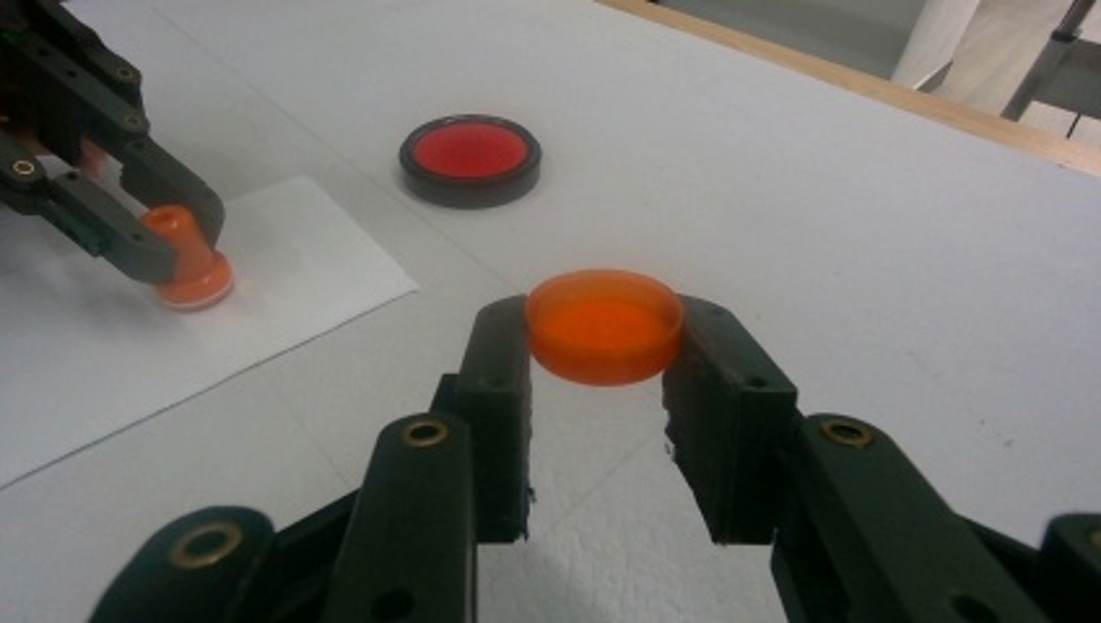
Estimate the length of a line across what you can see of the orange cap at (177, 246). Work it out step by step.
True span ≈ 3.7 cm
Endpoints: (158, 209), (206, 304)
Span in pixels = sqrt((206 - 158)^2 + (304 - 209)^2) = 106 px
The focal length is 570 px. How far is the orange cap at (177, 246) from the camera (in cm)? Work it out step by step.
Distance = focal length * true span / span in pixels = 570 * 3.7 / 106 = 19.9 cm
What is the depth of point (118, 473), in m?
0.16
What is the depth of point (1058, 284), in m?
0.24
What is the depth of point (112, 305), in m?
0.21
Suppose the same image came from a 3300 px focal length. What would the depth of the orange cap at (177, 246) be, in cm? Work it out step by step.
Distance = focal length * true span / span in pixels = 3300 * 3.7 / 106 = 115.2 cm
